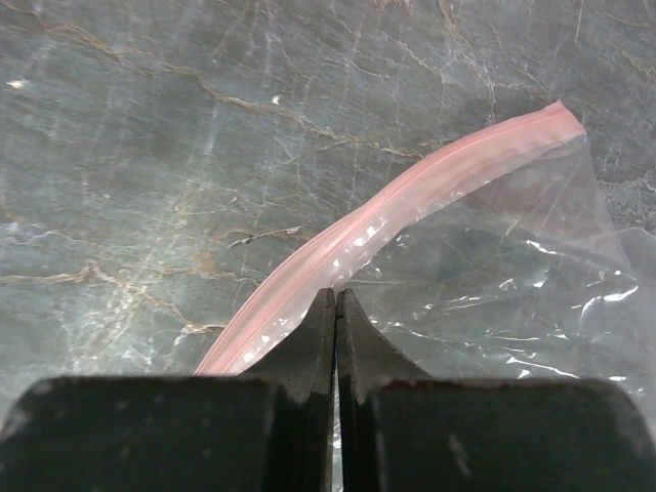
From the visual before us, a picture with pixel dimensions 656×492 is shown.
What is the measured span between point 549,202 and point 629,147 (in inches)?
1.94

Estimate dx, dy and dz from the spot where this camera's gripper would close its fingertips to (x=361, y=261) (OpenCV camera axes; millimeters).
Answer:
(12, -10, 43)

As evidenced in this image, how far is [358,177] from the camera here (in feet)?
0.64

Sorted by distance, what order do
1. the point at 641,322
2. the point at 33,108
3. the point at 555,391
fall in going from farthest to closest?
the point at 641,322
the point at 33,108
the point at 555,391

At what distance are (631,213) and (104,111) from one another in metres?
0.24

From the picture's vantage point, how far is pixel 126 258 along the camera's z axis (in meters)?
0.19

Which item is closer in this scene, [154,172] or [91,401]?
[91,401]

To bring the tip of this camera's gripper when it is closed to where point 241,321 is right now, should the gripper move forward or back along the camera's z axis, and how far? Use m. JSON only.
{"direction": "forward", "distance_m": 0.039}

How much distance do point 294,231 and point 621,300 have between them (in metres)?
0.16

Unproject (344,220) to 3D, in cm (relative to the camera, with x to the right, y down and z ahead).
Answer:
(0.7, -1.1, 19.2)

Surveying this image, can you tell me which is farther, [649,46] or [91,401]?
[649,46]

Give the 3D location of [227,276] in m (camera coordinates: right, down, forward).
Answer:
(-0.043, 0.013, 0.189)

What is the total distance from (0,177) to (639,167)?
28.3 centimetres

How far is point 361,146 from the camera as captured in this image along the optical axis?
195mm

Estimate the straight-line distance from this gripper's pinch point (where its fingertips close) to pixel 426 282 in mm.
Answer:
63

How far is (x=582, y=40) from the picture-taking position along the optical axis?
8.05 inches

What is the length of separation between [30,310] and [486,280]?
0.20 meters

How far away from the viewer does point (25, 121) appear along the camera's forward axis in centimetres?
18.4

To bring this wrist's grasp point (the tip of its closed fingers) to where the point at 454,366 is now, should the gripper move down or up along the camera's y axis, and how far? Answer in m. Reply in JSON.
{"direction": "down", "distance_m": 0.038}

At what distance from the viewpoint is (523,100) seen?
0.20 m

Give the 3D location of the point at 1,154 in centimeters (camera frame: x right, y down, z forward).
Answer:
(-13.3, -3.7, 18.3)

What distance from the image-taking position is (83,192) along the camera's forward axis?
0.609ft

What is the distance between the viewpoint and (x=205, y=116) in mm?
190

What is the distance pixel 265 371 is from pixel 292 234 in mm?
115

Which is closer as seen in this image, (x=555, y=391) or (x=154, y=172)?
(x=555, y=391)

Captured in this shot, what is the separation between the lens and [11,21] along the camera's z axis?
0.606 feet

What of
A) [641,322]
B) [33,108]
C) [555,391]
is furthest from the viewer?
[641,322]
